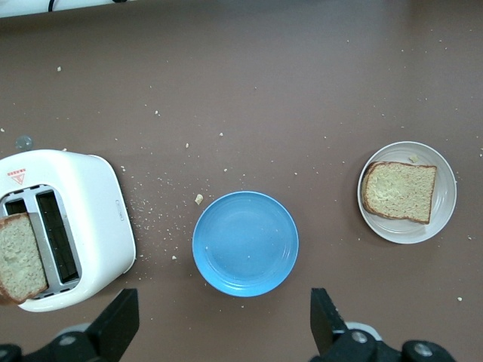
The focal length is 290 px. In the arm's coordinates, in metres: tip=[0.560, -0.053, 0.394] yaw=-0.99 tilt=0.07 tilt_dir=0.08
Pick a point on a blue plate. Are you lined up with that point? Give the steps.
Blue plate: at (245, 243)
Going straight down, the gripper lands at: (232, 211)
Gap right in the picture ≈ 0.024 m
Gap up in the picture ≈ -0.061 m
Picture right, in the arm's axes = (cos(yaw), sin(yaw)) = (cos(-0.99), sin(-0.99)) = (0.549, -0.836)
Picture up, in the arm's axes = (-sin(yaw), cos(yaw)) = (0.836, 0.549)
Move = gap right × picture right + gap up × picture up = 0.024 × (0.549, -0.836) + (-0.061) × (0.836, 0.549) = (-0.038, -0.054) m
Target = tip + move = (0.560, -0.053) + (-0.038, -0.054) = (0.522, -0.107) m
Length of the move = √((-0.038)² + (-0.054)²) = 0.066 m
Lined up (within 0.02 m)? 0.066 ≥ 0.02, so no
